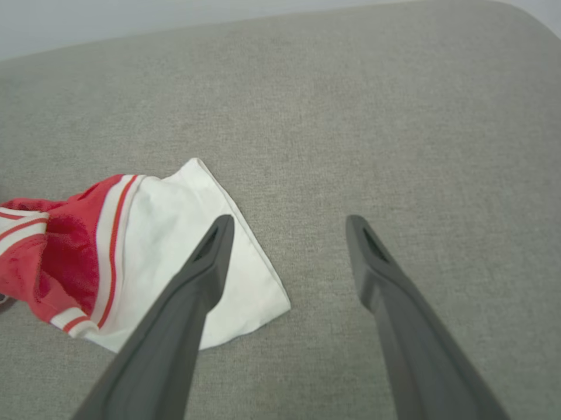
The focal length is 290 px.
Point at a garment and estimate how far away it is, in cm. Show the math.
Pixel: (92, 266)
Opposite edges: (97, 183), (104, 345)
Span in the image = sqrt((104 - 97)^2 + (345 - 183)^2) = 162 px
True span: about 11.3 cm
Depth = focal length * true span / span in the image = 290 * 11.3 / 162 = 20.2 cm
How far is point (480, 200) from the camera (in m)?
0.199
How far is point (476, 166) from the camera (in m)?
0.214
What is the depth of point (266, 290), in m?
0.183
